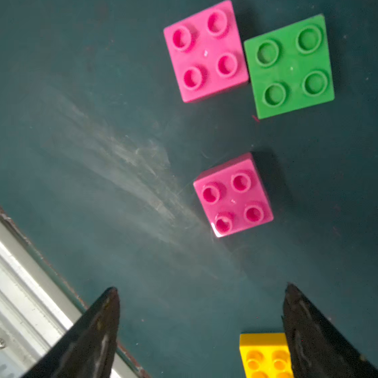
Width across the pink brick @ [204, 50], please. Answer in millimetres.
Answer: Something like 32 mm.
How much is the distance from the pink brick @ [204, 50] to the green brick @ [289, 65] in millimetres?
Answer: About 38 mm.
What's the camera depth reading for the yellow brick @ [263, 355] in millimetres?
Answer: Approximately 145 mm.
